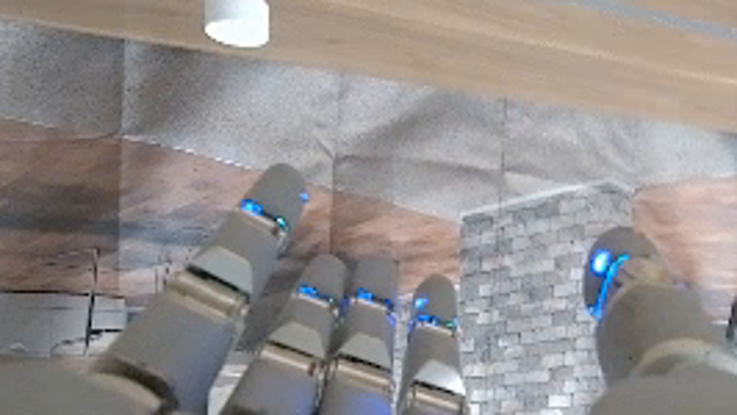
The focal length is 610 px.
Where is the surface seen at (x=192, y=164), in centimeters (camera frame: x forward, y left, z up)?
(69.0, 17.6, 3.6)

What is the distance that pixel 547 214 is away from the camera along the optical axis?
0.82 metres

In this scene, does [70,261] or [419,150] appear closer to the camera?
[70,261]

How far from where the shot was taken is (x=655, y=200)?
0.88 m

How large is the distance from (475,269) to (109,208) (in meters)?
0.41

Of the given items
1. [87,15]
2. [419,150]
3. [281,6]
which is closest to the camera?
[281,6]

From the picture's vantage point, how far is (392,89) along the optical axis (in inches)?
30.25

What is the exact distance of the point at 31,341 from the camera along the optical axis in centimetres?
63.3

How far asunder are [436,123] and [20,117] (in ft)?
1.41

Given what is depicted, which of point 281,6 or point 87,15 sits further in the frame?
point 87,15

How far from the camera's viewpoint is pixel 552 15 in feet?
1.80

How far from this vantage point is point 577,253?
840 mm

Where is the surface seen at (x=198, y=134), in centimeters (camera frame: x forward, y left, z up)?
(69.5, 17.1, 6.5)

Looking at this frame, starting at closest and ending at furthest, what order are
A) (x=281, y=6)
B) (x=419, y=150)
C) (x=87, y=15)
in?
(x=281, y=6)
(x=87, y=15)
(x=419, y=150)

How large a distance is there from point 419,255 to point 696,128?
48.5 centimetres

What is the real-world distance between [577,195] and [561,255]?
0.273 feet

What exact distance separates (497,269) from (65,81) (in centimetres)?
50.8

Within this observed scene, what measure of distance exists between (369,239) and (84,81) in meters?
0.32

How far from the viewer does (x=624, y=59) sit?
24.70 inches

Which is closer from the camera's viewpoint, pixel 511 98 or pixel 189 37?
pixel 189 37

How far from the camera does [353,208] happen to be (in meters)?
0.75

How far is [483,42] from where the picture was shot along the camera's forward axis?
2.018 feet

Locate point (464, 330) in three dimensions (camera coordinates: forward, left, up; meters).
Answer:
(0.774, -0.125, -0.148)
